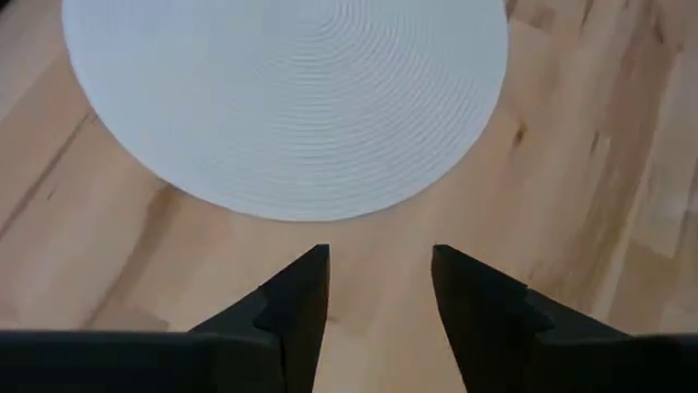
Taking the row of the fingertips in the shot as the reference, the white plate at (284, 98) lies above it.
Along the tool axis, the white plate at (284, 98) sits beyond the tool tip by 20 centimetres.
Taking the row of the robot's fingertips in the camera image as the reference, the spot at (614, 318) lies below it.
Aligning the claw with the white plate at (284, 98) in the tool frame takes 6 centimetres to the left and 4 centimetres up.
